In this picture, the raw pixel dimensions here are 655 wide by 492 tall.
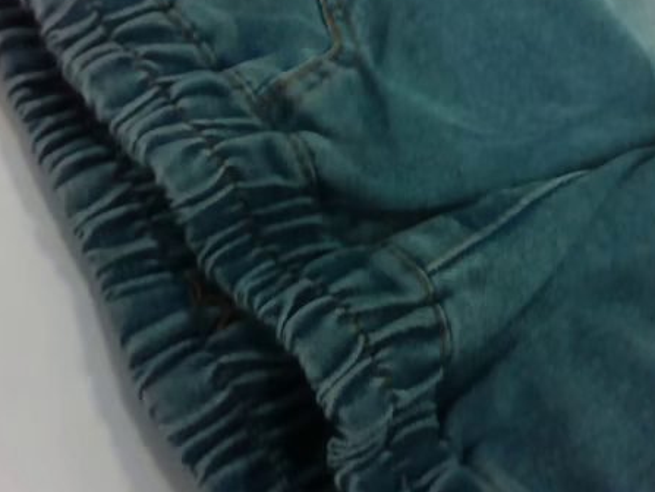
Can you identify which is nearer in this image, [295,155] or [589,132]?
[295,155]

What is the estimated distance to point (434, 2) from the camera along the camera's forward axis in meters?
0.337

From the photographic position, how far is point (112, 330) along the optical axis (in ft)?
0.769

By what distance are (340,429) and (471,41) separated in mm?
172

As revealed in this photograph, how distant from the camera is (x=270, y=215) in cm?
24.5

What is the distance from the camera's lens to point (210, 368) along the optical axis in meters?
0.228

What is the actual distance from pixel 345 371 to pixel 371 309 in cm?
2.0

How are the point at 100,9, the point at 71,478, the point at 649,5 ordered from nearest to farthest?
1. the point at 71,478
2. the point at 100,9
3. the point at 649,5

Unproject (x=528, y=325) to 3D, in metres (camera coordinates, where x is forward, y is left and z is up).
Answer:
(0.265, -0.060, -0.024)

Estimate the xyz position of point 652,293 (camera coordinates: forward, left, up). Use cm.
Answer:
(28.8, -10.6, -1.5)

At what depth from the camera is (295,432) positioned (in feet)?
0.745

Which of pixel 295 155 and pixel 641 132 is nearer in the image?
pixel 295 155

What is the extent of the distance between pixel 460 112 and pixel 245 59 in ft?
0.255

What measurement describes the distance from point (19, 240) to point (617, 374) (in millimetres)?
174

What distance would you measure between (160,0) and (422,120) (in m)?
0.090

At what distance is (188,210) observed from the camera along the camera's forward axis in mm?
235

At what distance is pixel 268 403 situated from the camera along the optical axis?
22.8cm

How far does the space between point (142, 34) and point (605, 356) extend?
168 mm

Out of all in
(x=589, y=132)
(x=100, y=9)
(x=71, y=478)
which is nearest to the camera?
(x=71, y=478)

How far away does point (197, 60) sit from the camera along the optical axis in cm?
26.7

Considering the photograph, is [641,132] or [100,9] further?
[641,132]

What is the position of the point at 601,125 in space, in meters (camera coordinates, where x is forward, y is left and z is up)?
(0.332, -0.103, 0.045)

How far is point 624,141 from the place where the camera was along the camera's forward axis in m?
0.330
